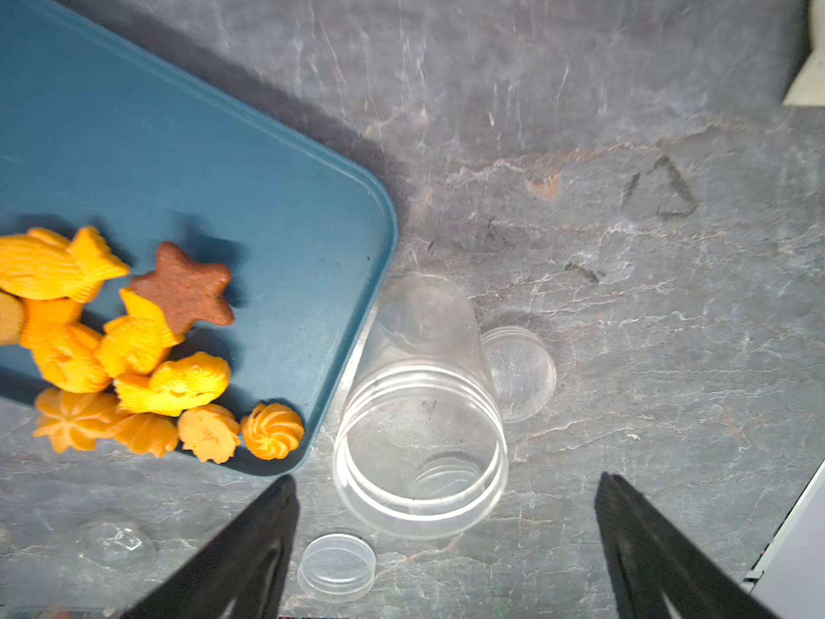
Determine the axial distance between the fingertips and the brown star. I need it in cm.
11.7 centimetres
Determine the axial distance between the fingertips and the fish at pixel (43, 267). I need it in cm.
11.5 centimetres
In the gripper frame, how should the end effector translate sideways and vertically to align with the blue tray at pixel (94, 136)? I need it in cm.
left 19.1 centimetres, then up 7.9 centimetres
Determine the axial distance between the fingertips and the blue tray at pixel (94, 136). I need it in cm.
13.9 centimetres
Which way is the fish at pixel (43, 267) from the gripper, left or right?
left
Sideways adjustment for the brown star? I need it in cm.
left 15.2 centimetres
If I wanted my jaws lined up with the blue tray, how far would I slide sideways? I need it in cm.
left 19.1 centimetres
